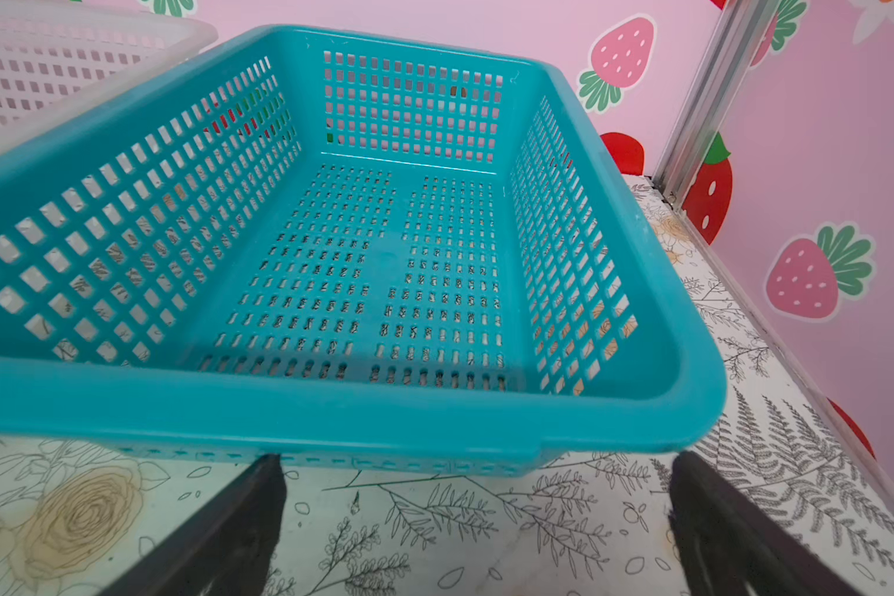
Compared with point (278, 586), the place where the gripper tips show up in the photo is higher.
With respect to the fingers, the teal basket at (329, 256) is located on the left.
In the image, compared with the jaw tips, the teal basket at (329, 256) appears higher.
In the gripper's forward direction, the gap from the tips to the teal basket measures 19 centimetres.
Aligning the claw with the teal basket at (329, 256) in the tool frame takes 11 centimetres left and 4 centimetres down.
